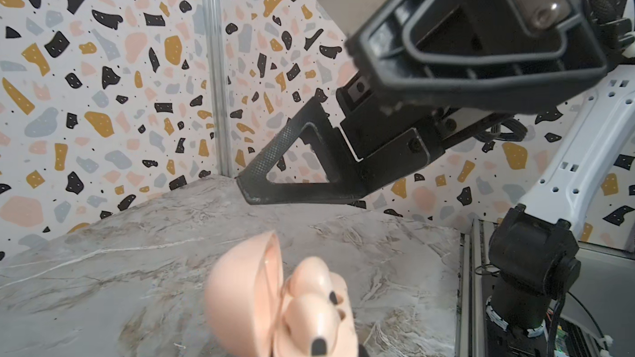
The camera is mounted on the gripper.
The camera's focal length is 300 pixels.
[INFO] the pale pink charging case camera distance (inches): 3
[INFO] the seated earbud located at 312,319 distance to camera (inches): 3
